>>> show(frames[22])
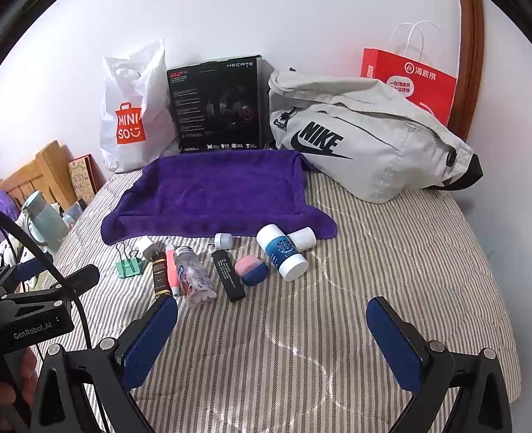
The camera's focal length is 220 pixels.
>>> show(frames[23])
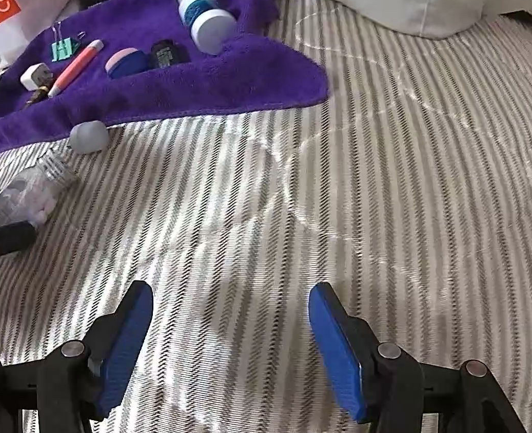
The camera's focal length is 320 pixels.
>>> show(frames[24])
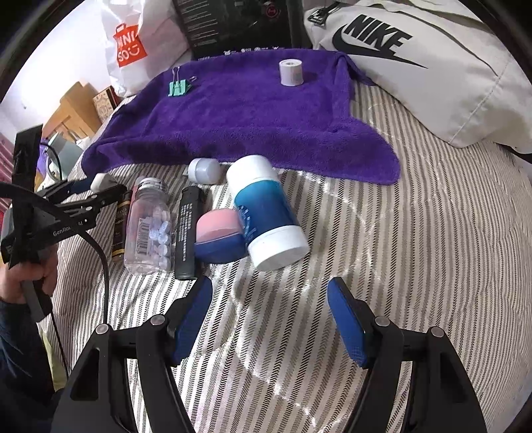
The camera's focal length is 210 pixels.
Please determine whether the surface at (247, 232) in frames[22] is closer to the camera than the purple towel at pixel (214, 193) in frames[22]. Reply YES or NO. YES.
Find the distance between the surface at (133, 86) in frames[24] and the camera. 30.5 cm.
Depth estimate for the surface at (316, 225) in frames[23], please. 14.8 cm.
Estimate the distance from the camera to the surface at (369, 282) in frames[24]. 12.3 cm.
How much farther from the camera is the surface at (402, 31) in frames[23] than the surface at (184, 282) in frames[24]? 6.6 cm.
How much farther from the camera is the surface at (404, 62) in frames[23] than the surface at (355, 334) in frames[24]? 12.5 cm.
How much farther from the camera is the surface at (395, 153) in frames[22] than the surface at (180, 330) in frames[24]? 22.6 cm.
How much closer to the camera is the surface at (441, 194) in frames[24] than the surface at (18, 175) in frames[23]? 3.1 cm.
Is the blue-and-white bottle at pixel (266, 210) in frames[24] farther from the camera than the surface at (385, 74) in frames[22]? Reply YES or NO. NO.
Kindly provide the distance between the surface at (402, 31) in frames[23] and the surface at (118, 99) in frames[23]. 22.6 cm.
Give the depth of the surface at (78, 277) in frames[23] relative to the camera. 15.6 cm.
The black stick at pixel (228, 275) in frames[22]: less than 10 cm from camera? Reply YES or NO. NO.
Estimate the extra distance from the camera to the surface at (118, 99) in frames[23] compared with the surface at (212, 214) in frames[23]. 2.5 cm.
